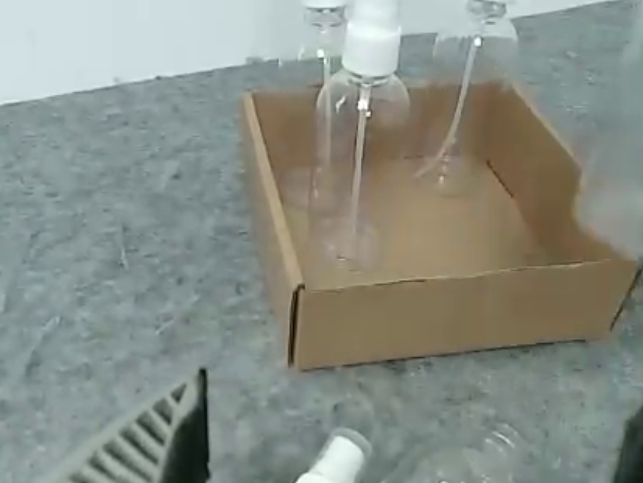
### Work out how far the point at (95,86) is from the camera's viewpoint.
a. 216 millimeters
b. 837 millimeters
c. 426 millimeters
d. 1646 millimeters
c. 426 millimeters

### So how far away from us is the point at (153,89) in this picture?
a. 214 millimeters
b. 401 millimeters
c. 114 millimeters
b. 401 millimeters

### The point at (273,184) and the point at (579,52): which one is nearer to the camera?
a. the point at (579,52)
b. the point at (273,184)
b. the point at (273,184)

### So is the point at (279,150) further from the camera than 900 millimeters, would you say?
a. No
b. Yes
a. No

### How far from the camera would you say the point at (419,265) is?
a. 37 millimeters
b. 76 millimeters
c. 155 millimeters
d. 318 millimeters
d. 318 millimeters

